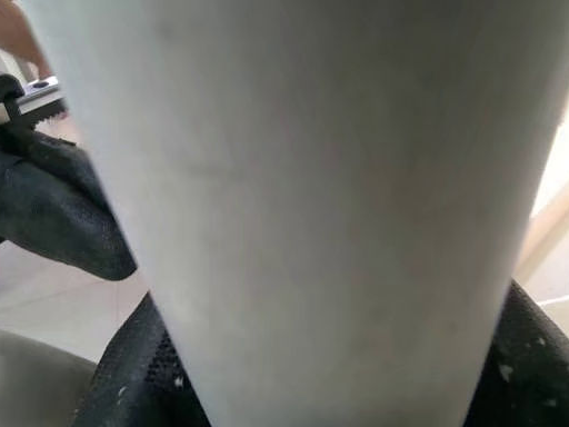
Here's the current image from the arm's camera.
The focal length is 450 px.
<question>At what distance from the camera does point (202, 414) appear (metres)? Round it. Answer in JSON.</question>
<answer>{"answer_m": 0.06}</answer>
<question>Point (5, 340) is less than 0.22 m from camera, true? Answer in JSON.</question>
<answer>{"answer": false}</answer>
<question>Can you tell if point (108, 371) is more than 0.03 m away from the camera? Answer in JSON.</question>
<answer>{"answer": true}</answer>
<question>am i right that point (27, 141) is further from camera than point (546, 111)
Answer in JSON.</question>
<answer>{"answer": true}</answer>
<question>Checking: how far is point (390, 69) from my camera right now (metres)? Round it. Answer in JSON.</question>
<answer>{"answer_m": 0.04}</answer>
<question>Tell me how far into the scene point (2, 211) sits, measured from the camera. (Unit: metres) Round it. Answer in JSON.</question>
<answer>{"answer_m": 0.14}</answer>
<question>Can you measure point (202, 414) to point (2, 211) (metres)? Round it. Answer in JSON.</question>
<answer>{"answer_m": 0.11}</answer>
